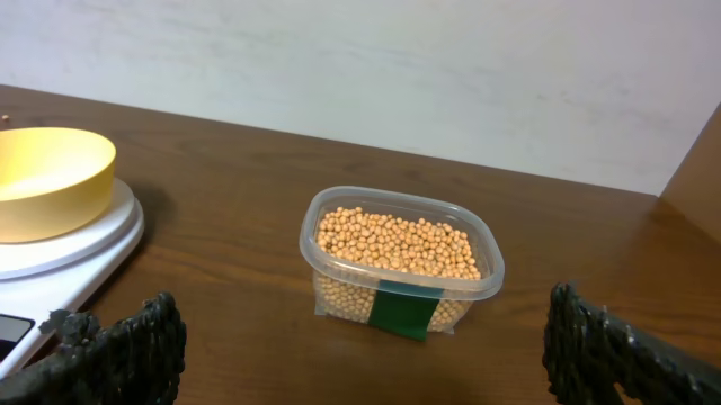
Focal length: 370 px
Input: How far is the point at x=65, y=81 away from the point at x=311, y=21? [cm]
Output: 40.2
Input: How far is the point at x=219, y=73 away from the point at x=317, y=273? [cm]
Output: 42.4
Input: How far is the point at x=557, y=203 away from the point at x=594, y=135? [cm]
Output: 15.9
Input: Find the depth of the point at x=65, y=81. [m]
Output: 0.571
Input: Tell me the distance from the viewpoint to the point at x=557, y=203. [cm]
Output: 55.1
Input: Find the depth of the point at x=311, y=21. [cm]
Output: 52.6
